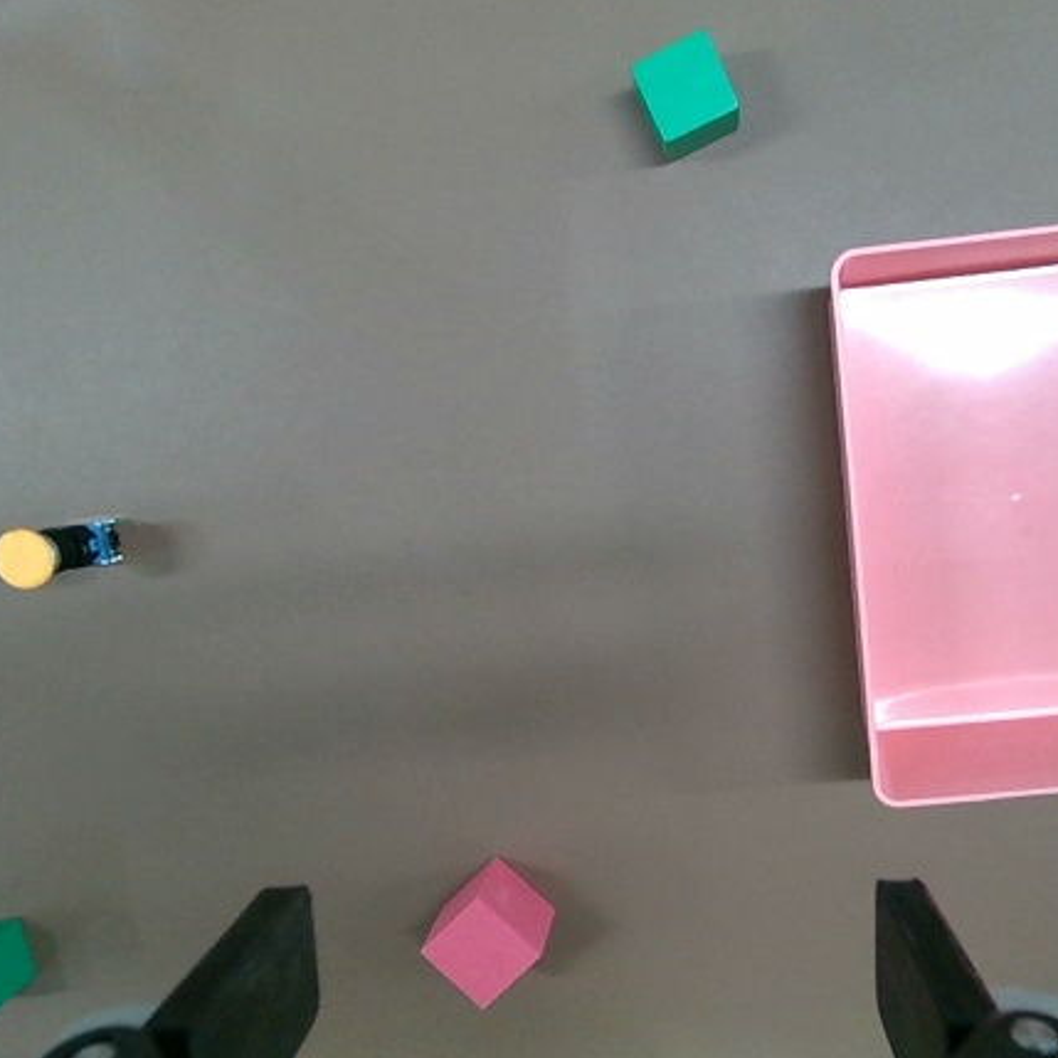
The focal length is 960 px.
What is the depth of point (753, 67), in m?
0.590
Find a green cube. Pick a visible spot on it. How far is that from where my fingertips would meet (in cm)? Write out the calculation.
Where the fingertips would meet: pixel (596, 896), depth ~ 16.4 cm
Green cube: pixel (694, 107), depth ~ 55.6 cm
Forward = object depth - fingertip depth = 55.6 - 16.4 = 39.2 cm
Right of the fingertips ~ 3.1 cm
Down from the fingertips ~ -31.8 cm
Distance = sqrt(forward**2 + right**2 + down**2) = sqrt(39.2**2 + 3.1**2 + (-31.8)**2) = 50.6 cm
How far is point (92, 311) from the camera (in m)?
0.641
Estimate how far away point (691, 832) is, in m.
0.679
